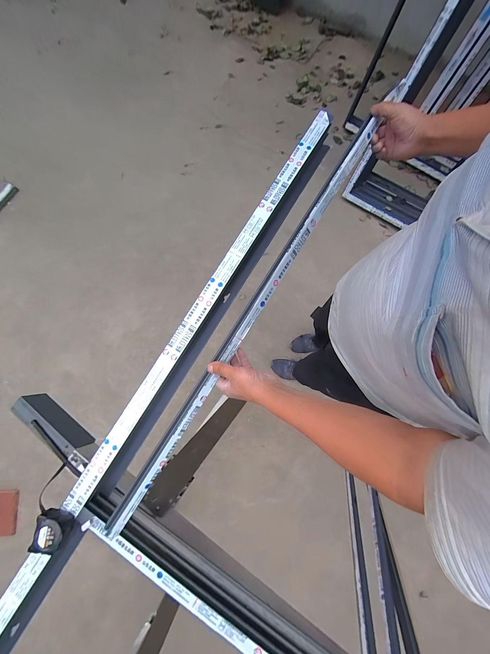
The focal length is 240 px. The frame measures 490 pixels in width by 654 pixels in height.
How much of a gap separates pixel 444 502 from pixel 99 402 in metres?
1.58

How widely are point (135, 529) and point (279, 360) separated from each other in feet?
3.31

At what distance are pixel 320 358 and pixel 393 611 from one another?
0.68 metres

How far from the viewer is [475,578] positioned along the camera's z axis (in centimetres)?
18.8

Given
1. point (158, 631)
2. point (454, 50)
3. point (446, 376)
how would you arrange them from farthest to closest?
point (454, 50) → point (158, 631) → point (446, 376)

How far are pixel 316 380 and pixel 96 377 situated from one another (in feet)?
4.23

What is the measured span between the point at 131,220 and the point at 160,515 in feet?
5.39

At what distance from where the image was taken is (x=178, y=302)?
56.37 inches

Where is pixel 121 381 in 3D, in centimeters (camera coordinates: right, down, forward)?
(-72.9, 32.4, 140.5)

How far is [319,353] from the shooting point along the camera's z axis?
928mm

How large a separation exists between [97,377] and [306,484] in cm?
135.9

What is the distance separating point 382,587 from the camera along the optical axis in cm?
63.7

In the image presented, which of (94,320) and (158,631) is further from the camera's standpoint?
(94,320)

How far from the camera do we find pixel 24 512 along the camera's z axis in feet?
4.29

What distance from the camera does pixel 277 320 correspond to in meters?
1.47

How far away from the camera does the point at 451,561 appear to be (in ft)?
0.67

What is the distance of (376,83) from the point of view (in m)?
1.85

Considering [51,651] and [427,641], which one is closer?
[51,651]

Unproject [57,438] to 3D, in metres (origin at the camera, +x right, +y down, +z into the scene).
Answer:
(-0.492, 0.293, 0.622)

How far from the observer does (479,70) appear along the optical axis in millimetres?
1287

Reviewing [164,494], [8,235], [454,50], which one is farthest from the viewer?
[8,235]

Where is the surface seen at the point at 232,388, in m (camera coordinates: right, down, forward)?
(-0.023, 0.115, 0.445)
